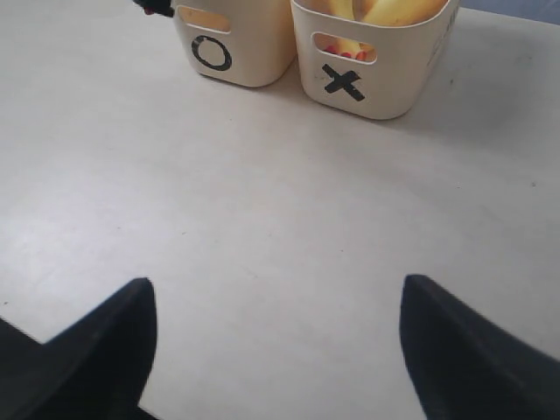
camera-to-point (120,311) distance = 3.8 inches
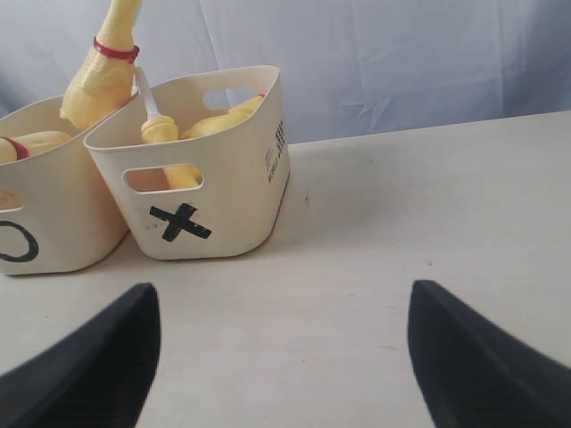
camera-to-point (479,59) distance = 28.0 inches
